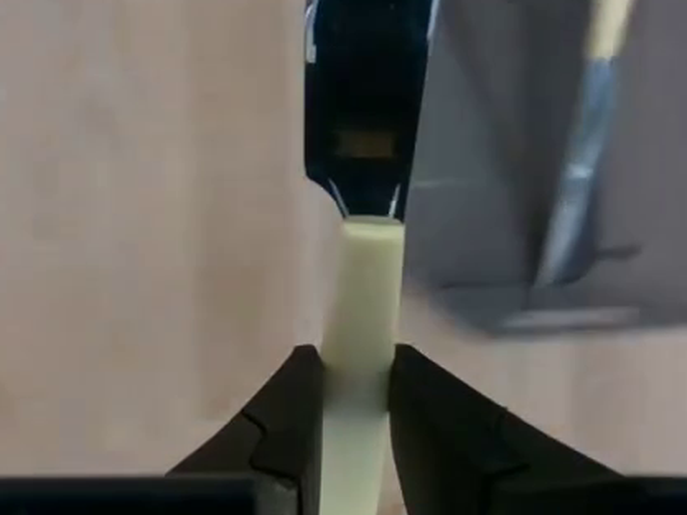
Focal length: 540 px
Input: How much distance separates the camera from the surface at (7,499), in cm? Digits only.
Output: 3.3
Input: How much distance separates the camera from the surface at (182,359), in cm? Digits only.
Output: 22.9
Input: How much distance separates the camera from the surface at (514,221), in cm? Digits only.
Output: 26.9
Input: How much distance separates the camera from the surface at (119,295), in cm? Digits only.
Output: 22.2
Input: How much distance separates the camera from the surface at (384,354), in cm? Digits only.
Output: 9.5
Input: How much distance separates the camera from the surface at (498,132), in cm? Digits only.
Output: 26.7
